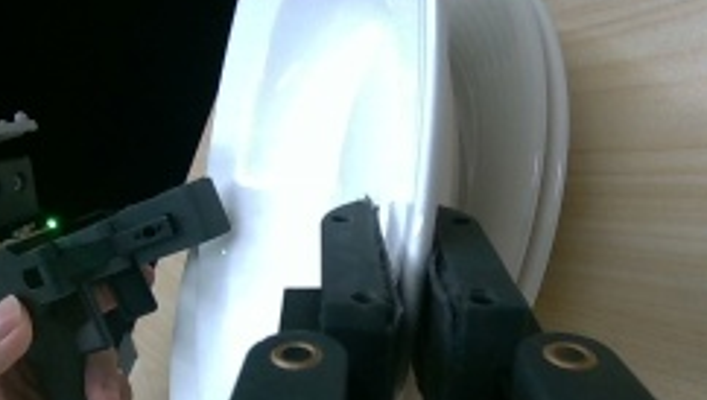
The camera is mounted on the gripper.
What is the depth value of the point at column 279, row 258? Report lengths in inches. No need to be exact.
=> 9 inches
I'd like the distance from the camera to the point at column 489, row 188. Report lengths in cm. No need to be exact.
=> 15 centimeters
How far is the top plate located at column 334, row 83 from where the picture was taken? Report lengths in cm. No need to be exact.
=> 23 centimeters
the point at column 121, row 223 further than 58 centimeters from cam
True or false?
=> false
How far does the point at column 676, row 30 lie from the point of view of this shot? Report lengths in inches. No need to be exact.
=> 7 inches
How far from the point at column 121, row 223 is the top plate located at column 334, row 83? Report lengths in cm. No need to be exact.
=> 10 centimeters
